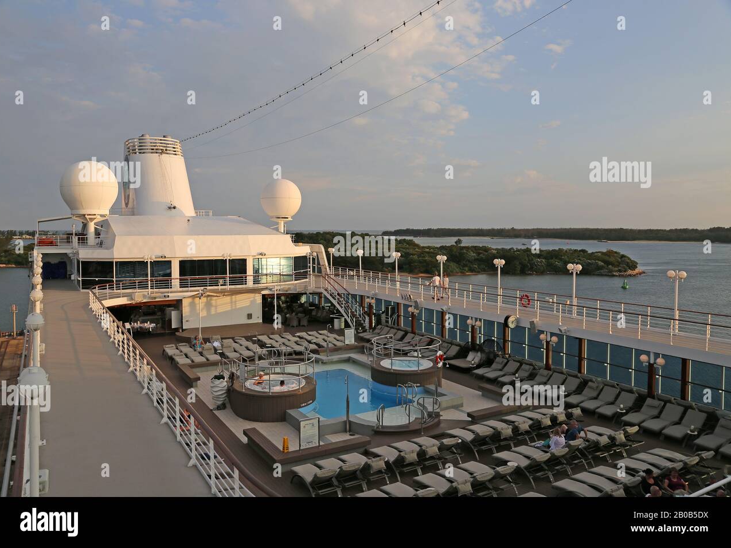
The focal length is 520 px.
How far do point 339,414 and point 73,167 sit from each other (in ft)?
56.8

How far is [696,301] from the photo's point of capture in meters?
38.8

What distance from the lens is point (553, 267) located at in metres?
60.2

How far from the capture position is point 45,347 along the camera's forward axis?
10942 millimetres

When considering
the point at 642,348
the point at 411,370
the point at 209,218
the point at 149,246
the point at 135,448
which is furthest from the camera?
the point at 209,218

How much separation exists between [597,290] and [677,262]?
2095 cm

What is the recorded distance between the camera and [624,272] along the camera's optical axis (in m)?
50.8

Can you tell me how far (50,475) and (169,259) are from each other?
1781cm

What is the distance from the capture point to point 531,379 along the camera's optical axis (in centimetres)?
1380

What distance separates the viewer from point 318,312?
24.7m

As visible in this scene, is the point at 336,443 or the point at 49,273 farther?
the point at 49,273

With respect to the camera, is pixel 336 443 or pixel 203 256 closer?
pixel 336 443

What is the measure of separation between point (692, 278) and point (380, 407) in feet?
162

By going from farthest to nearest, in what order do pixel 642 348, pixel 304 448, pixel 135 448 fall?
1. pixel 642 348
2. pixel 304 448
3. pixel 135 448

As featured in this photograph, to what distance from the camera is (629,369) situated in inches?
508

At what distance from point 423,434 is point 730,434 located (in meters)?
5.63

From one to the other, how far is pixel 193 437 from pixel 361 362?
11539 millimetres

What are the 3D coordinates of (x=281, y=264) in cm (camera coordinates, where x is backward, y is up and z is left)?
(-2463, 45, 398)

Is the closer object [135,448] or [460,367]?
[135,448]

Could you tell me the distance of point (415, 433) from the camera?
10.8 metres

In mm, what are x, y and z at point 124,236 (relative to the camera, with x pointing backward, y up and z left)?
(-21473, 1556, 9993)

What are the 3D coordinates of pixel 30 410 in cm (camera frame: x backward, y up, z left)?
(-419, -110, 272)

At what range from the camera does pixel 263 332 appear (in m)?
21.5
